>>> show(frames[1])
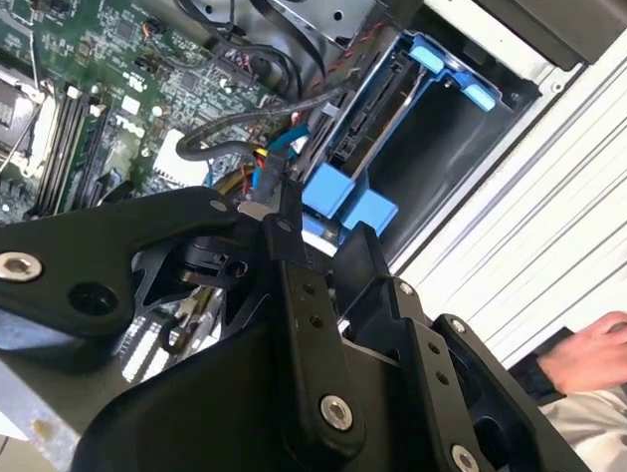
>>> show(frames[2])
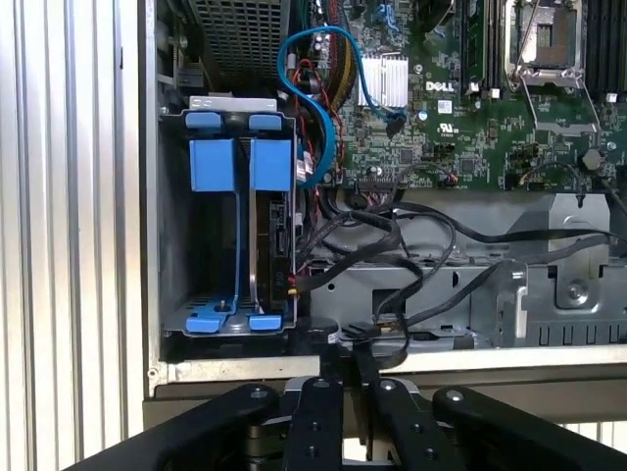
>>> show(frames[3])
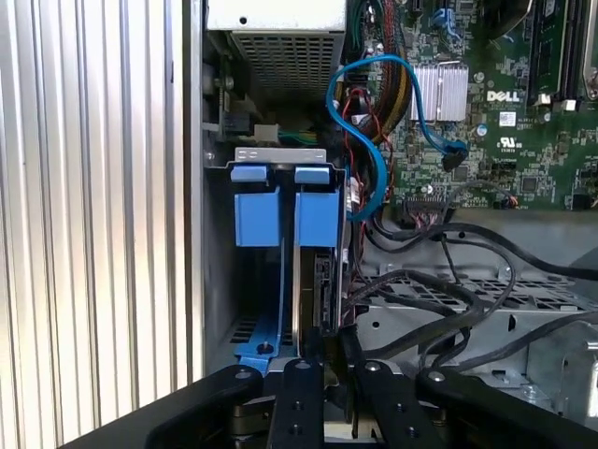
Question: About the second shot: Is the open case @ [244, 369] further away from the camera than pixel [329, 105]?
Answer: No

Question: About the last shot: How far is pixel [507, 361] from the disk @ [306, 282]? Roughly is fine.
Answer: Approximately 0.15 m

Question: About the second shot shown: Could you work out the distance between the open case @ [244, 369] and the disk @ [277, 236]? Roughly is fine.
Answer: Approximately 0.07 m

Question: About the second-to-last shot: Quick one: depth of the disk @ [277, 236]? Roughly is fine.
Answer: Approximately 0.21 m

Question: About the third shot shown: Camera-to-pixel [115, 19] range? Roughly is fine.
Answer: Approximately 0.32 m

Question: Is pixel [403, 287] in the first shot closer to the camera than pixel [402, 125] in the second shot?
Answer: Yes

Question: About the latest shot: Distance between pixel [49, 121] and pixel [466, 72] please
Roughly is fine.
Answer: Approximately 0.36 m

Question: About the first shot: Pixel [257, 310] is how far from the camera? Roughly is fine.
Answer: Approximately 0.10 m

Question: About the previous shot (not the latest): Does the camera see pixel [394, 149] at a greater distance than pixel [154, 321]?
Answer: Yes

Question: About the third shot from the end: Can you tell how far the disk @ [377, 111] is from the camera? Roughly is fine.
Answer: Approximately 0.20 m

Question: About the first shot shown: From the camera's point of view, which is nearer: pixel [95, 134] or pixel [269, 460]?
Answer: Pixel [269, 460]

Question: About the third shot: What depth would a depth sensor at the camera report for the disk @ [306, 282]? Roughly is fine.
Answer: Approximately 0.19 m

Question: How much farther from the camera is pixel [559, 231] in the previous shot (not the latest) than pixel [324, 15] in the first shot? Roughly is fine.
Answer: 0.05 m

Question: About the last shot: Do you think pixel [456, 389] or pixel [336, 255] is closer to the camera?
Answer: Pixel [456, 389]

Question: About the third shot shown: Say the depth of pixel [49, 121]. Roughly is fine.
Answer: Approximately 0.33 m

